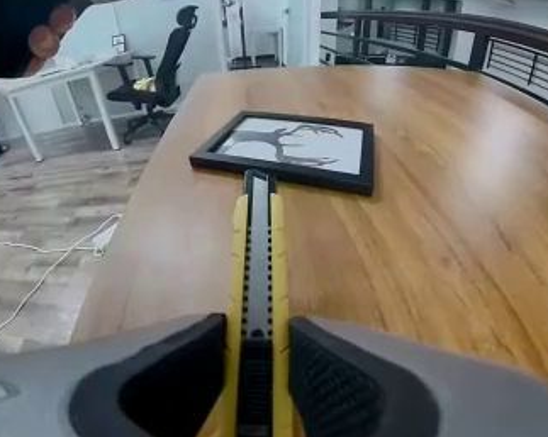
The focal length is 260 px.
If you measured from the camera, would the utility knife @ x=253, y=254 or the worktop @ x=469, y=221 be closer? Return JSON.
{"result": "utility knife"}

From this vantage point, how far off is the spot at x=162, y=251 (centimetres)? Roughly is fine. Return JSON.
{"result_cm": 20}

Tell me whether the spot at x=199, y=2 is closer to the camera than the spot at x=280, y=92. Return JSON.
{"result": false}

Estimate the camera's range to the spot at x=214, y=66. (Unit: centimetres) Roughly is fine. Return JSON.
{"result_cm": 251}

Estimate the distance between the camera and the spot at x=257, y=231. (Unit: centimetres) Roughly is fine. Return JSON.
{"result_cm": 13}

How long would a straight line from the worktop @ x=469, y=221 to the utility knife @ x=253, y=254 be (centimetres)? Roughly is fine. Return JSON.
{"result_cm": 21}

